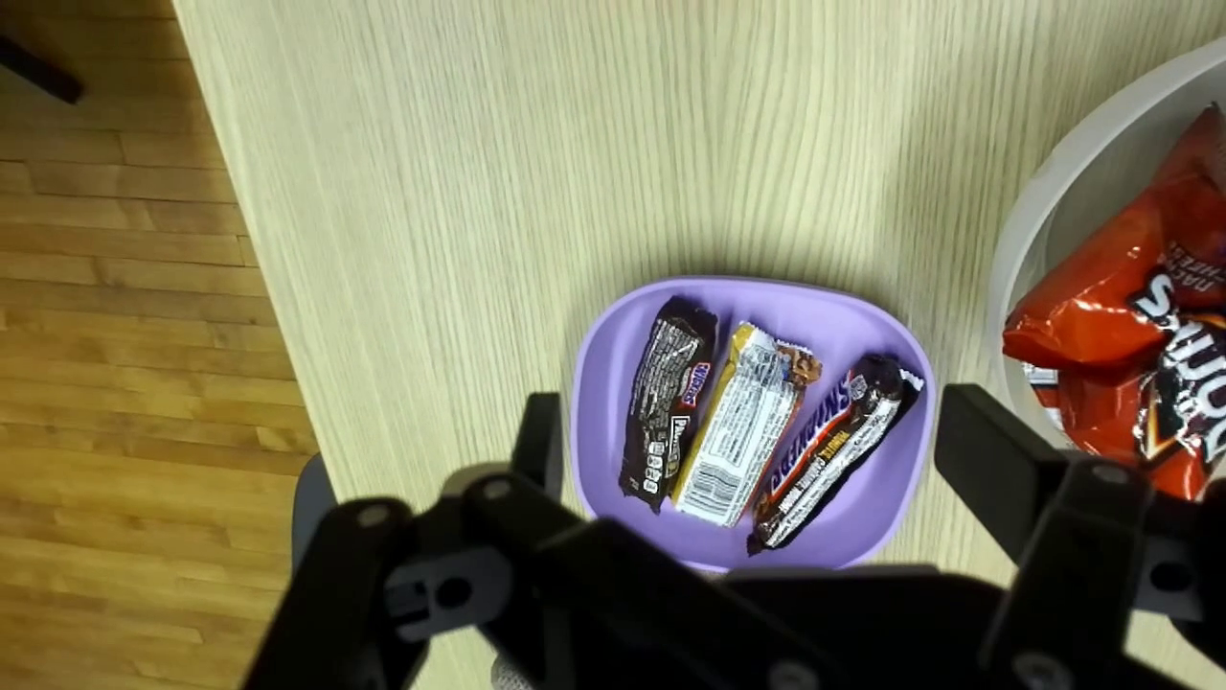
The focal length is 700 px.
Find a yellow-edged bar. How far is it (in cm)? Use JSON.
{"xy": [737, 426], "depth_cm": 37.0}
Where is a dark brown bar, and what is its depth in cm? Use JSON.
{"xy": [669, 402], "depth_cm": 37.3}
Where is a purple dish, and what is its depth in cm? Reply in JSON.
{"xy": [599, 412], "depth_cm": 40.4}
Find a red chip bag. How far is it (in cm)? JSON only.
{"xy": [1110, 296], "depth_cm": 25.2}
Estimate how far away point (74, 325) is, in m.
1.398
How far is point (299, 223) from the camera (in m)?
0.392
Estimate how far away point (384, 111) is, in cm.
35.6
